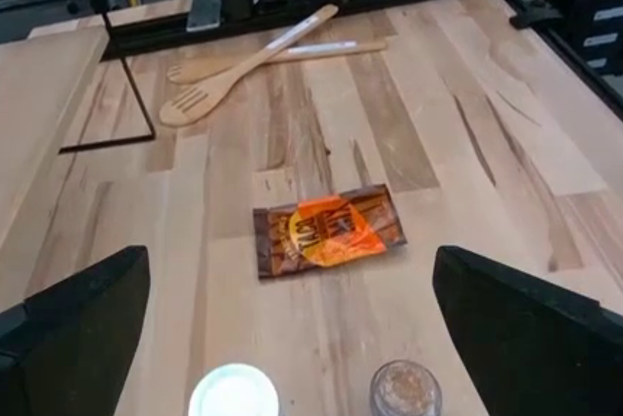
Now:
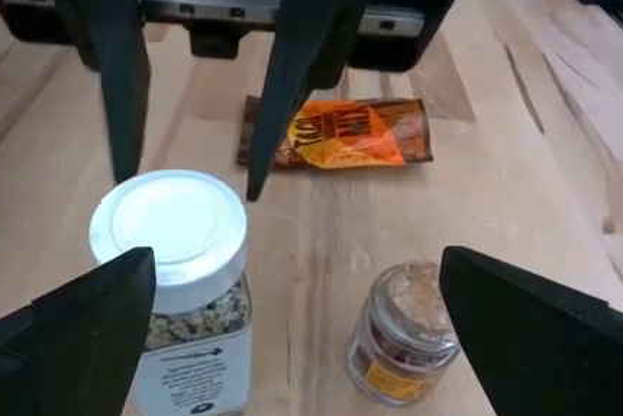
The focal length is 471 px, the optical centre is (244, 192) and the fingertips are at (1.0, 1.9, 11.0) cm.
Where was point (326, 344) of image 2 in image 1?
out of view
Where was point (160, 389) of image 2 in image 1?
out of view
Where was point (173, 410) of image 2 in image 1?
out of view
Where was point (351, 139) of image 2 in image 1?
[341, 237]
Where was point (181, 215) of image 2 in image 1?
[237, 403]
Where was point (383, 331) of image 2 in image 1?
out of view
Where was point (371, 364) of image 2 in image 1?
out of view
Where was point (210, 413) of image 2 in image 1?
out of view
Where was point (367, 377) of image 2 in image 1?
out of view
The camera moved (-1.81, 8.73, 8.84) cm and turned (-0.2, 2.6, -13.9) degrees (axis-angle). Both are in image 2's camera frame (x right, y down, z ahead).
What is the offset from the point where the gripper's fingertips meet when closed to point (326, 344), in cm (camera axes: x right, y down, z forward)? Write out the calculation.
Same point in image 1: out of view, so can't triangulate
Estimated depth ≈ 22.0 cm
Right of the camera = (x - centre x) × depth / focal length = (326 - 244) × 22.0 / 471 = 3.8 cm
Down from the camera = (y - centre y) × depth / focal length = (344 - 192) × 22.0 / 471 = 7.1 cm
From the fingertips = (right, down, depth) - fingertips = (3.8, 7.1, 22.0) - (1.0, 1.9, 11.0) = (2.8, 5.2, 11.0) cm
Would the fingertips close on that exact spot? no
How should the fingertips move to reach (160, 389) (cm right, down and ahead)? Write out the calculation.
Same point in image 1: out of view, so can't triangulate
Estimated depth ≈ 15.5 cm
Right of the camera = (x - centre x) × depth / focal length = (160 - 244) × 15.5 / 471 = -2.8 cm
Down from the camera = (y - centre y) × depth / focal length = (389 - 192) × 15.5 / 471 = 6.5 cm
From the fingertips = (right, down, depth) - fingertips = (-2.8, 6.5, 15.5) - (1.0, 1.9, 11.0) = (-3.8, 4.6, 4.5) cm
Would the fingertips close on that exact spot? no
